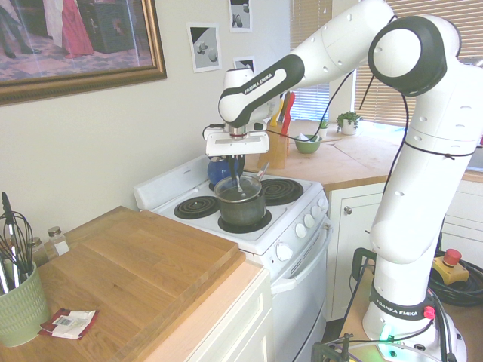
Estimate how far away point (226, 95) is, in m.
0.740
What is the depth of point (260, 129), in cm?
90.6
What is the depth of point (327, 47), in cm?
59.8
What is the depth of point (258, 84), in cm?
67.8
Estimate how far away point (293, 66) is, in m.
0.623
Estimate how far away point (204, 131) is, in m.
0.908
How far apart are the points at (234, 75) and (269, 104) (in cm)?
13.1
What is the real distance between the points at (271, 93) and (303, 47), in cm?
11.1
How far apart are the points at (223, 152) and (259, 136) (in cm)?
12.4
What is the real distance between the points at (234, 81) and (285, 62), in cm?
22.5
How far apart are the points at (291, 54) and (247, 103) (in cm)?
14.5
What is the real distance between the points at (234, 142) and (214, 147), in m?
0.062
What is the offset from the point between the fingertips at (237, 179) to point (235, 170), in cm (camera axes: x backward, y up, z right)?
3.0, 3.1, -0.4
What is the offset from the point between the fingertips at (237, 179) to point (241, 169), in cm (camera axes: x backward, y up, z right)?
2.8, 3.4, 1.3
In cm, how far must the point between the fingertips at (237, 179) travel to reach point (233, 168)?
5.1
